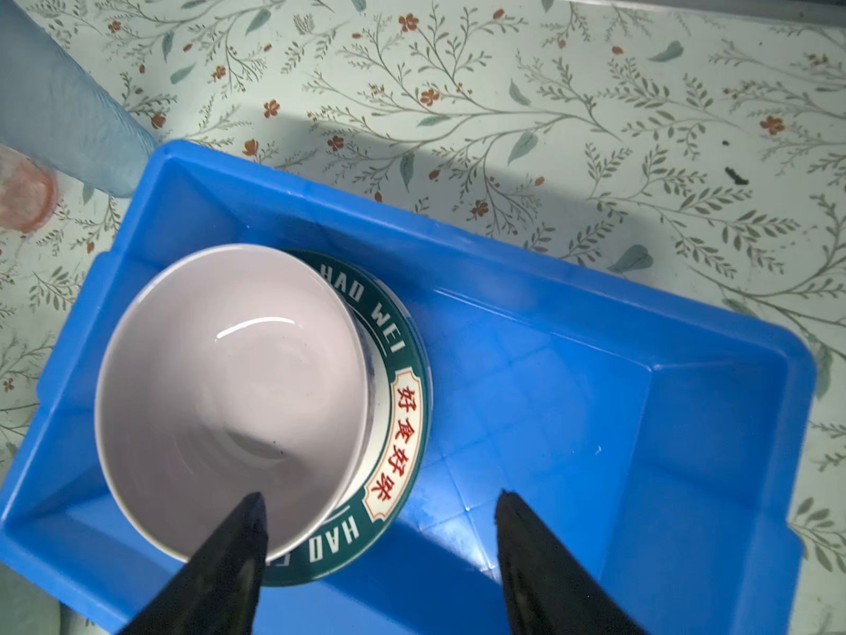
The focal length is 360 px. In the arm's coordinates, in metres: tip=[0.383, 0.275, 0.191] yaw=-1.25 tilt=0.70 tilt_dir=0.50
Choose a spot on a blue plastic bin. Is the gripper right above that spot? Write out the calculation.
Blue plastic bin: at (622, 402)
Where the gripper would land: (409, 446)
Error right in the image: about 0.144 m
Error up in the image: about 0.024 m
Image right, in the arm's axes = (cos(yaw), sin(yaw)) = (cos(-1.25), sin(-1.25)) = (0.315, -0.949)
Image up, in the arm's axes = (-sin(yaw), cos(yaw)) = (0.949, 0.315)
Move = error right * image right + error up * image up = 0.144 * (0.315, -0.949) + 0.024 * (0.949, 0.315) = (0.068, -0.129) m
New position = tip + move = (0.383, 0.275) + (0.068, -0.129) = (0.451, 0.146) m
Distance to move = sqrt(0.068^2 + (-0.129)^2) = 0.146 m
Lined up (within 0.02 m)? 0.146 >= 0.02, so no
